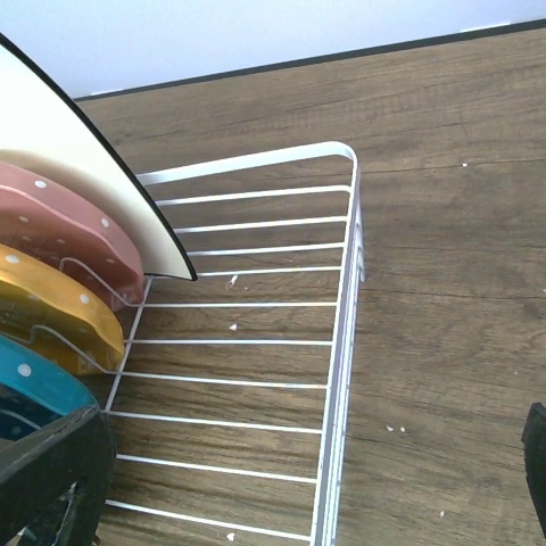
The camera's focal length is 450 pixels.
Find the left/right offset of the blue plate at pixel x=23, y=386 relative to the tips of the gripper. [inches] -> left: 6.5 in
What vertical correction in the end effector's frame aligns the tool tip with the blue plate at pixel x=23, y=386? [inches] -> down: 3.6 in
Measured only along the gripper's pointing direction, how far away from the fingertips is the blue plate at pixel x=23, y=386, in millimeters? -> about 123 mm
